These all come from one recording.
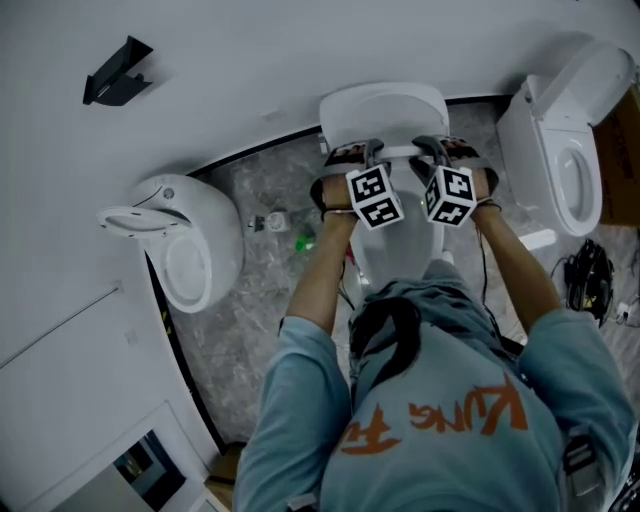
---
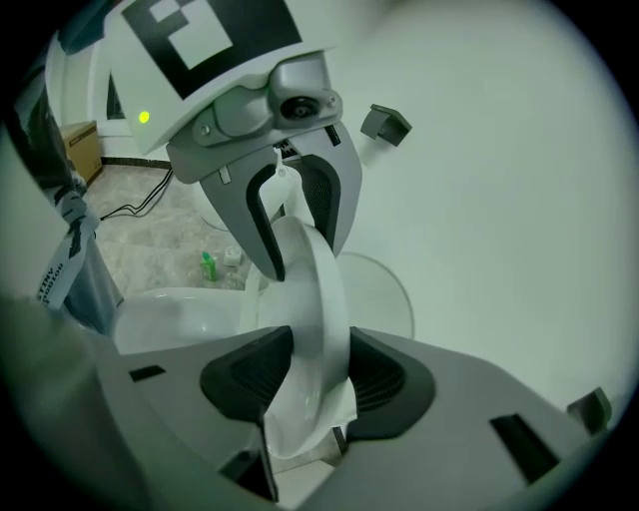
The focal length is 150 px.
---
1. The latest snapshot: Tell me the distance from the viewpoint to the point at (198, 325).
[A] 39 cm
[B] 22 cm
A
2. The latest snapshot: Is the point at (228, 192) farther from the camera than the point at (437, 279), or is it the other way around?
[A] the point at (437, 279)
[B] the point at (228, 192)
A
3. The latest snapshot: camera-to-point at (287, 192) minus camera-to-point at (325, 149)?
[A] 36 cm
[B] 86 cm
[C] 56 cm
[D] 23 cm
B
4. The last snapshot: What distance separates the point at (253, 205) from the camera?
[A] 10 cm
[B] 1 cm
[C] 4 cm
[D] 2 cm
A
